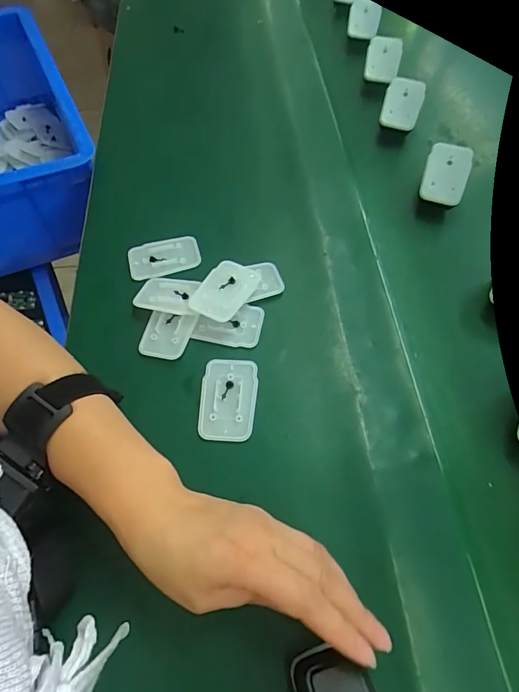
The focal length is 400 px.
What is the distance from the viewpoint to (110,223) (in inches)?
44.52

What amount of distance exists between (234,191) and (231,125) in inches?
10.71

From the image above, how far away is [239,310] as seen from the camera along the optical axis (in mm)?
359

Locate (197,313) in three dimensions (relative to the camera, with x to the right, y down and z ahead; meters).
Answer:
(-0.054, -0.029, 0.353)

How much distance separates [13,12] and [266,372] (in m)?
0.629

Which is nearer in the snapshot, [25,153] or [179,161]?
[25,153]

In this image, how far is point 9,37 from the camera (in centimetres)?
56.9

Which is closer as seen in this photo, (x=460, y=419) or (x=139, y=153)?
(x=460, y=419)

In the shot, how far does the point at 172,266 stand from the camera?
395mm

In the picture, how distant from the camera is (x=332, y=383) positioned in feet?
1.084

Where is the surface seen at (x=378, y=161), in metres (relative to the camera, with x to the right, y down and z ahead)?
(0.141, -0.218, 0.478)

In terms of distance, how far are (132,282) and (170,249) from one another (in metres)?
0.051

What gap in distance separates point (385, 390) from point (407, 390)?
18 mm

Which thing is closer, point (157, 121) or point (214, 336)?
point (214, 336)

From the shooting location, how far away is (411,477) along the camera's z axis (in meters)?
0.300

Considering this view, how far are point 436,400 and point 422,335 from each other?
0.064 m

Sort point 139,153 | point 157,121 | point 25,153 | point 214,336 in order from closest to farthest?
point 214,336 → point 25,153 → point 157,121 → point 139,153

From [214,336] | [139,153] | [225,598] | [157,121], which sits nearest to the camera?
[225,598]

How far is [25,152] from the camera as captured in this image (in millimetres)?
599

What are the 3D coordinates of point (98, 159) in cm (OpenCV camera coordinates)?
(-36.4, -42.3, 91.6)

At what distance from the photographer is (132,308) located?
0.372 meters

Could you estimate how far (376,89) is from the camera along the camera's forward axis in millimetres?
506

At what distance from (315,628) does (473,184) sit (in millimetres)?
444
